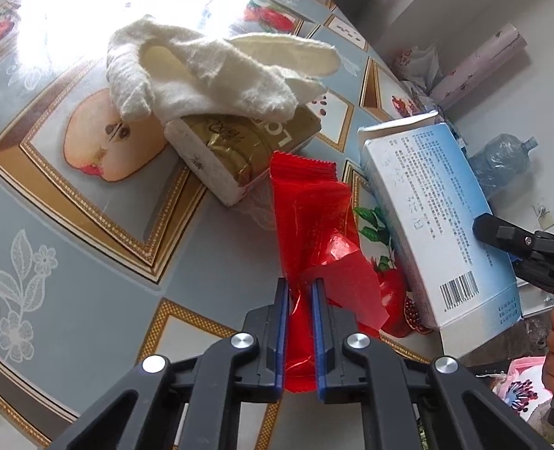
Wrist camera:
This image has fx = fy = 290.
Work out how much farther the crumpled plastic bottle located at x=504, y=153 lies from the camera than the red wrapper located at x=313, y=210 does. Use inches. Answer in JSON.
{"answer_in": 37.7}

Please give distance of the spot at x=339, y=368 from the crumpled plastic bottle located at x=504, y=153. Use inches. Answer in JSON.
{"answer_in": 61.4}

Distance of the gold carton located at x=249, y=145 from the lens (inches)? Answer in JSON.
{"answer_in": 5.1}

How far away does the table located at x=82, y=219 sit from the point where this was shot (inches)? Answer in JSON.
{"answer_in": 4.3}

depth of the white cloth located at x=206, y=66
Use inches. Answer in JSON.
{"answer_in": 4.5}

